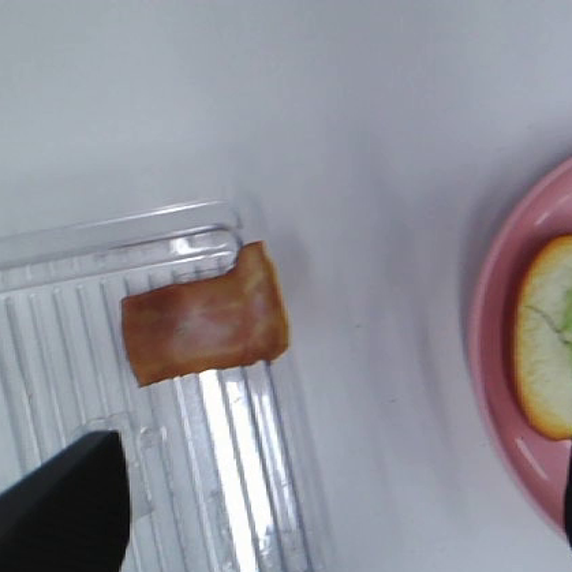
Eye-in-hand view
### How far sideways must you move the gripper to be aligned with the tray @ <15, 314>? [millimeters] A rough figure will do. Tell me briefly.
Roughly 151 mm to the left.

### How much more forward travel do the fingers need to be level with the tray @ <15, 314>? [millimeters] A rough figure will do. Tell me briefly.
I'd say 193 mm.

